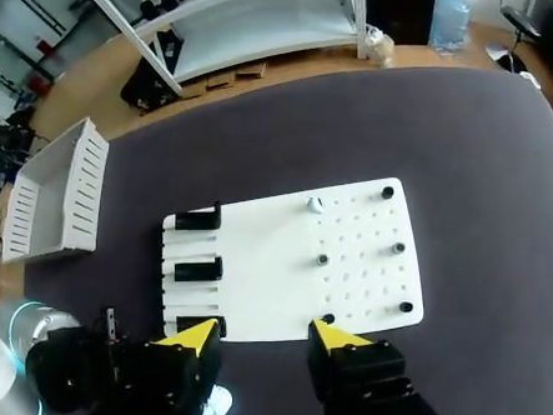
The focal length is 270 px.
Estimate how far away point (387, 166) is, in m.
0.283
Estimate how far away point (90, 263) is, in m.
0.368
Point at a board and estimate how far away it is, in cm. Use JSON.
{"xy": [300, 263], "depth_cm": 27.5}
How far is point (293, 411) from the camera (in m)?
0.241
